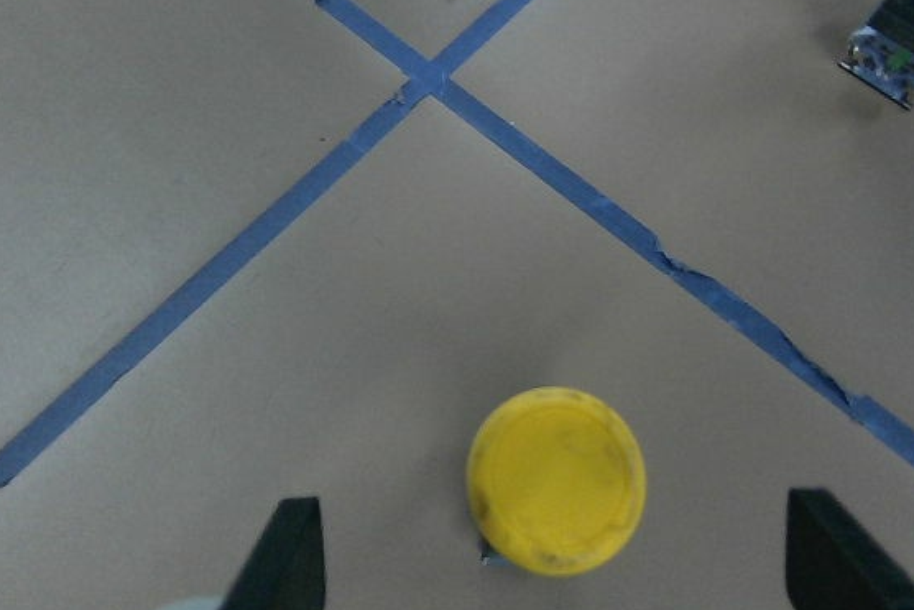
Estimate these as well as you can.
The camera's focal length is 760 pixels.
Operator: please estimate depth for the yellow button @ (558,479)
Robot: 19.0 cm from the camera.
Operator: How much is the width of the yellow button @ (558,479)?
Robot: Looks like 4.5 cm.
